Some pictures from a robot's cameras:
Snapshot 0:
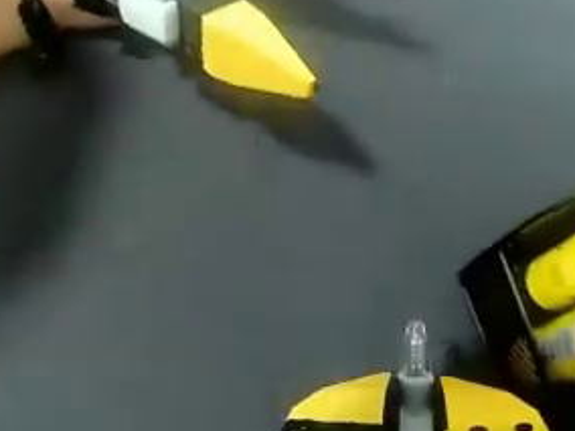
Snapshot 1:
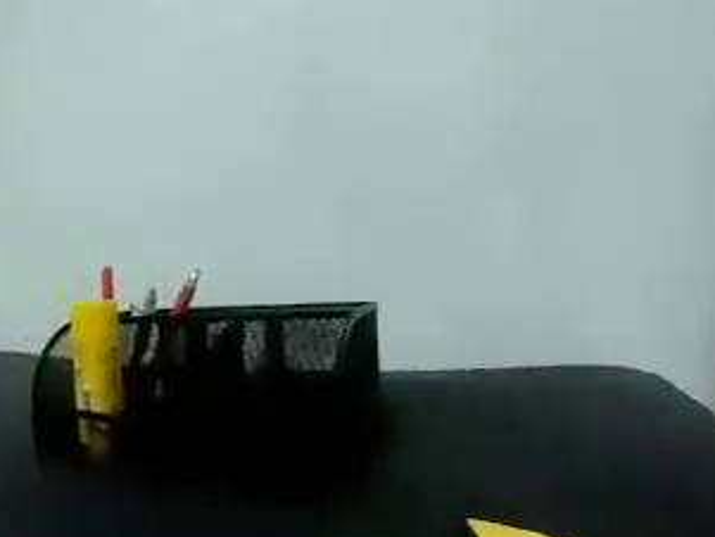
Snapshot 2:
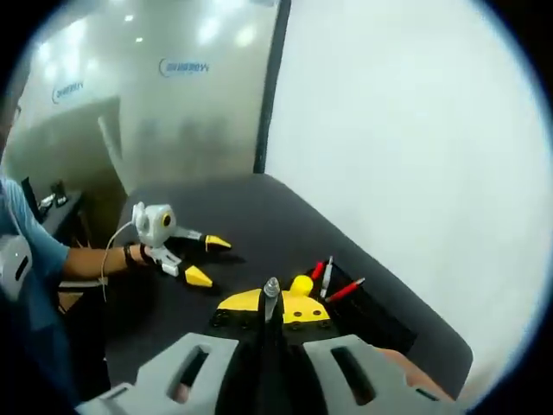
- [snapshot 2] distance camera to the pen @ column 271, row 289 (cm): 11.3
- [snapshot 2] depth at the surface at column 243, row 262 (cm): 40.2
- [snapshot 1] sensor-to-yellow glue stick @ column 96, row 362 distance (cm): 28.8
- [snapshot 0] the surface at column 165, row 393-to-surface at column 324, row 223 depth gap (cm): 3.4
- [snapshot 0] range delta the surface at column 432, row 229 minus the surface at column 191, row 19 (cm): 4.7
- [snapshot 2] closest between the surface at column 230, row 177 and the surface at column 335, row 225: surface at column 335, row 225
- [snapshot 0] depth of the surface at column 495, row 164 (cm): 21.4
